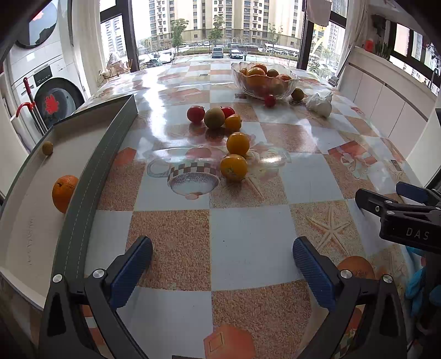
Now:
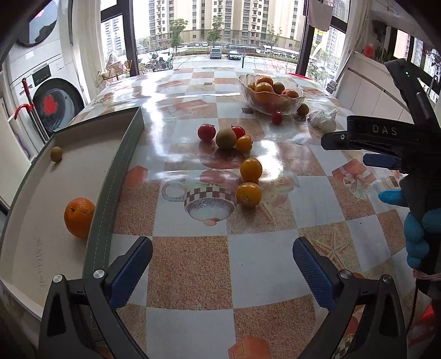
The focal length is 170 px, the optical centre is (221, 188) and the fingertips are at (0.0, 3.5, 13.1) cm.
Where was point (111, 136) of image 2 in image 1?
[105, 124]
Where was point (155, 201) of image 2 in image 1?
[140, 178]
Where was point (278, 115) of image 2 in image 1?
[270, 98]
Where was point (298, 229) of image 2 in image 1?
[290, 205]
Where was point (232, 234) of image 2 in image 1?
[214, 208]
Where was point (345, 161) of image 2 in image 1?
[342, 142]
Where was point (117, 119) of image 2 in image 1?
[111, 108]
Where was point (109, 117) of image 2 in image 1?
[103, 107]
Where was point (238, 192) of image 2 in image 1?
[222, 164]
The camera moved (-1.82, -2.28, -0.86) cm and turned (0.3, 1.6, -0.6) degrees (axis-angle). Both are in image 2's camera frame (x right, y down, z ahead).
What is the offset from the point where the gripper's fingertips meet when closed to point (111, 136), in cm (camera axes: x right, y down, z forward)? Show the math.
In image 1: (105, 124)
Lens distortion: too large to triangulate
Estimated depth ≈ 22.3 cm
Right of the camera ≈ -17.8 cm
Down from the camera ≈ -8.4 cm
From the fingertips = (right, down, depth) - fingertips = (-17.8, -8.4, 22.3) - (0.0, 3.5, 13.1) = (-17.8, -11.9, 9.2) cm
If I closed now, would that point be between the fingertips? no
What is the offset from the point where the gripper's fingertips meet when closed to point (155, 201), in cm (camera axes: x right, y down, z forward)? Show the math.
In image 1: (140, 178)
Lens distortion: too large to triangulate
Estimated depth ≈ 15.8 cm
Right of the camera ≈ -6.5 cm
Down from the camera ≈ 1.2 cm
From the fingertips = (right, down, depth) - fingertips = (-6.5, 1.2, 15.8) - (0.0, 3.5, 13.1) = (-6.5, -2.3, 2.7) cm
If I closed now, would that point be between the fingertips? no
